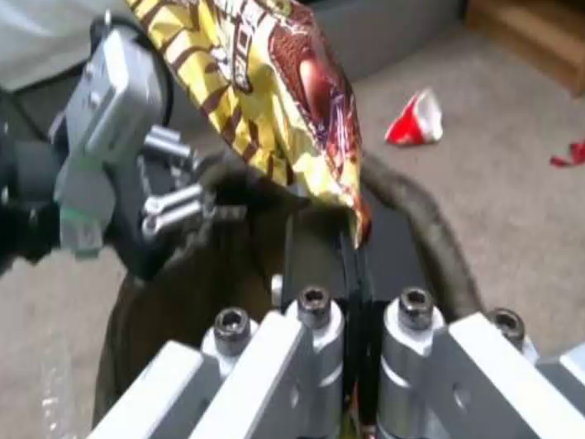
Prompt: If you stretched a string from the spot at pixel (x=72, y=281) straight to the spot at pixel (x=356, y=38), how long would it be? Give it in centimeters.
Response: 78.5 centimetres

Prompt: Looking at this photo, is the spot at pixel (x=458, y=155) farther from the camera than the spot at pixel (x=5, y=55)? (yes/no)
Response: yes

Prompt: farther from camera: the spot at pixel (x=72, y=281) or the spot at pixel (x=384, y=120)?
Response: the spot at pixel (x=384, y=120)

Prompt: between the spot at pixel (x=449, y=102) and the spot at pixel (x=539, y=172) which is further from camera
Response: the spot at pixel (x=449, y=102)

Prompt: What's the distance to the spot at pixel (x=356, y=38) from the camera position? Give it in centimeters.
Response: 105.1 centimetres

